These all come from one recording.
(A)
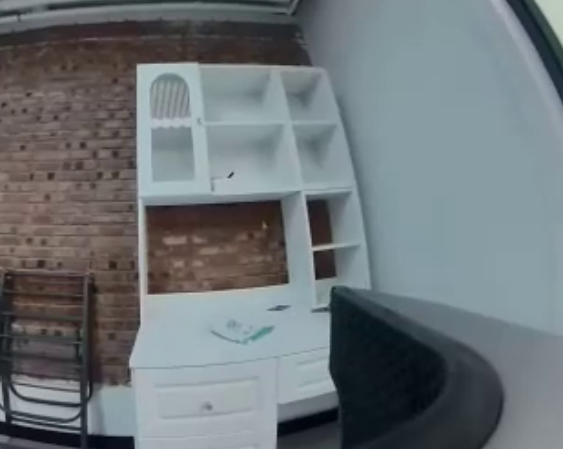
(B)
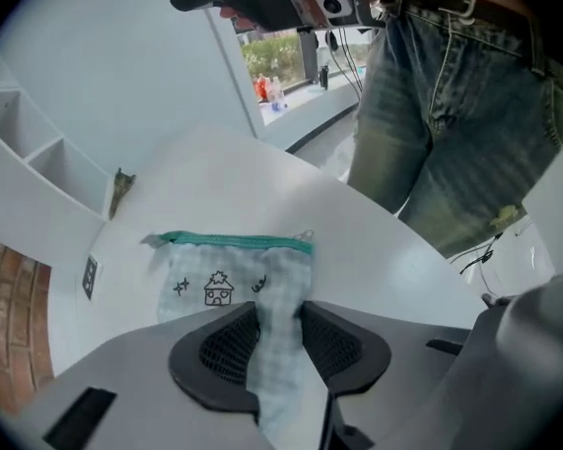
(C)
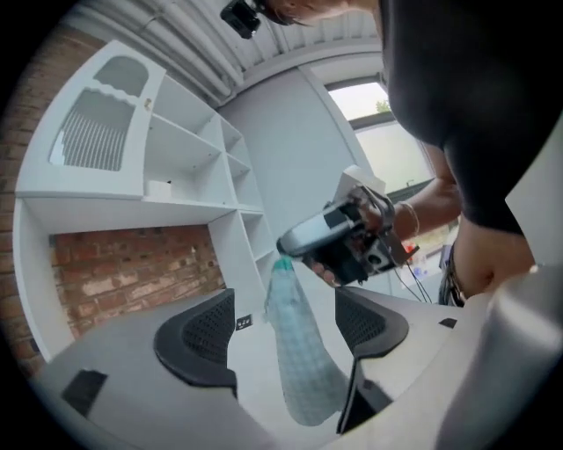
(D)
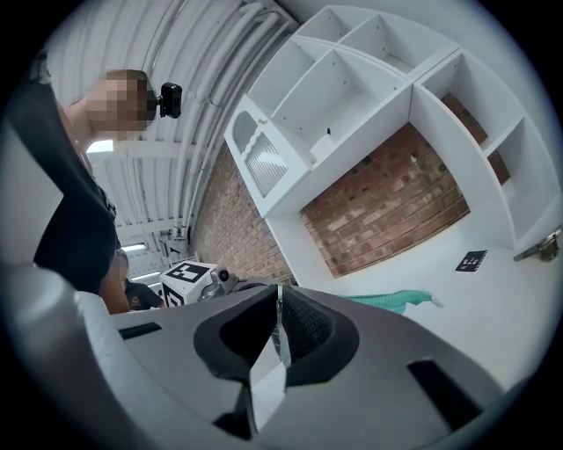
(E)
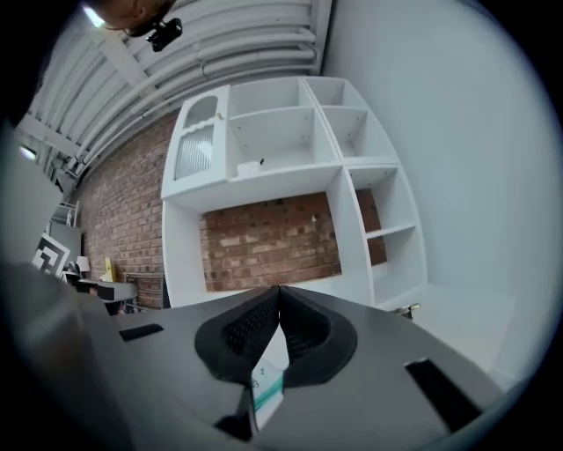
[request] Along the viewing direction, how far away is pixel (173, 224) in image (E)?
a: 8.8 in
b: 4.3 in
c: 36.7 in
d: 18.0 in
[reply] d
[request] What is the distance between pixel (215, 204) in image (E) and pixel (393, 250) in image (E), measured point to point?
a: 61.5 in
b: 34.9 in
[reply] b
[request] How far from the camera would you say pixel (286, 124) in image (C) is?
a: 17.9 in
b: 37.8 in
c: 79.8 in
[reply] b
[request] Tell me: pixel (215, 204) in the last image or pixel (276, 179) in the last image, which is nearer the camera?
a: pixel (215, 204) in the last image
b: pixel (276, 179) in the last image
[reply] b
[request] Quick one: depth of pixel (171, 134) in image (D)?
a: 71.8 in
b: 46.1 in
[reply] b
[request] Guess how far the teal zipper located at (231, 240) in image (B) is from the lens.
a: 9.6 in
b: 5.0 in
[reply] b
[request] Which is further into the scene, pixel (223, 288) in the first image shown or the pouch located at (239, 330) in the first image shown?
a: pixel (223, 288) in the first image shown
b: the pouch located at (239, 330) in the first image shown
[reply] a
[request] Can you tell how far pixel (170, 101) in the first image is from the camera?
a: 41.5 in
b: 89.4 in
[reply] a
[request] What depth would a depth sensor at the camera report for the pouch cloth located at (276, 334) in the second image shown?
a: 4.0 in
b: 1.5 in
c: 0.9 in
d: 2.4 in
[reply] a
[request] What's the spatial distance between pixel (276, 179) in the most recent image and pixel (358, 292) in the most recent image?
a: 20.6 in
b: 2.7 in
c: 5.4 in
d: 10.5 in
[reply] a
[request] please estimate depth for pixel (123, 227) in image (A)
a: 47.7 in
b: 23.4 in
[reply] a
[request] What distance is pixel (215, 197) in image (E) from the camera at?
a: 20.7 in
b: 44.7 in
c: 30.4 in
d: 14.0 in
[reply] a
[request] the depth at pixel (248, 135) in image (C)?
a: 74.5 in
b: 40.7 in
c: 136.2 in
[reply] b
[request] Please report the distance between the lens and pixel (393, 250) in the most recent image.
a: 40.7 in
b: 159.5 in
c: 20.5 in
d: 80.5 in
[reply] c
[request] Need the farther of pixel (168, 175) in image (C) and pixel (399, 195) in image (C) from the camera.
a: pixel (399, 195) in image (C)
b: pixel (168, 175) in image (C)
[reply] a
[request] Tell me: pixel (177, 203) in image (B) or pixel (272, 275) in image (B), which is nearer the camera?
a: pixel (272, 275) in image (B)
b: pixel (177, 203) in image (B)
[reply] a
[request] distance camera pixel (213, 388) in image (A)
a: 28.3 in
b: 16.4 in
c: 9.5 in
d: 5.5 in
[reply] a
